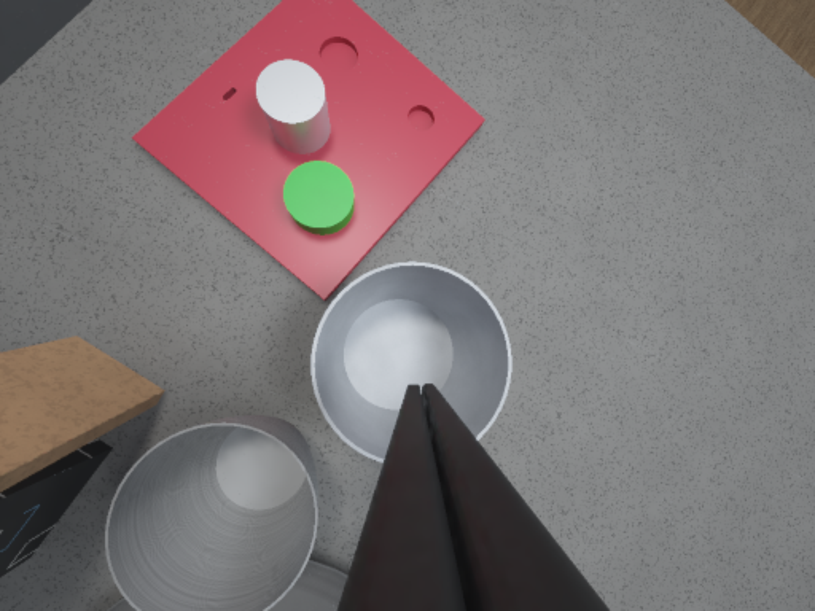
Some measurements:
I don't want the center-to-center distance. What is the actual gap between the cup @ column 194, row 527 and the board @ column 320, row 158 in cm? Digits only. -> 8.8
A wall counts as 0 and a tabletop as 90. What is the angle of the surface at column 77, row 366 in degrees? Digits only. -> 15
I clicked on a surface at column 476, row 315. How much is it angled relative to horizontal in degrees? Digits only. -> 84
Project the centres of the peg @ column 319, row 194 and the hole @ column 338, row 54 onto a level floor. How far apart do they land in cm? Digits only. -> 12.4
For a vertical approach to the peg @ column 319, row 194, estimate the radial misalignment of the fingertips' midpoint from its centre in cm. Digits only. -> 13.8
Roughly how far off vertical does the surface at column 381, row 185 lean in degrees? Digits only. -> 90
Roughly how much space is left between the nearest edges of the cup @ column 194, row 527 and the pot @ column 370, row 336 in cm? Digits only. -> 2.1
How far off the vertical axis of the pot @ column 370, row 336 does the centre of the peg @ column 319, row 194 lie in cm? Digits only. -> 13.0
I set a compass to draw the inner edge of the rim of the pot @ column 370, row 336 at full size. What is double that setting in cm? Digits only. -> 10.8
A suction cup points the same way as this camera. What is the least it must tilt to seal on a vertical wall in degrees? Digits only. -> 81
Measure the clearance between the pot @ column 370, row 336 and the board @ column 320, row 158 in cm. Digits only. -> 2.3
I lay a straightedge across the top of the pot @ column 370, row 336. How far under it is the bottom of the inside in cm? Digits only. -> 8.1
